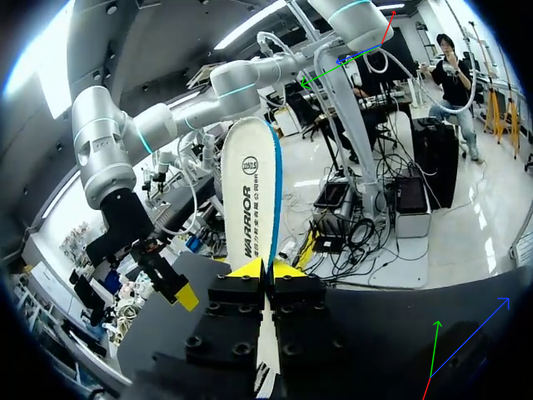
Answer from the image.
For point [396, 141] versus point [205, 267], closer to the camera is point [205, 267].
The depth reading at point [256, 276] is 9.7 cm.
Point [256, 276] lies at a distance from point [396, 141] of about 243.6 cm.
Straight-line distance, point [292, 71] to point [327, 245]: 105.9 cm.
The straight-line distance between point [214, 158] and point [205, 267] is 167.1 cm.
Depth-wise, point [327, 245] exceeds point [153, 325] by 73.6 cm.
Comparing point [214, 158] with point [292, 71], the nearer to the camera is point [292, 71].
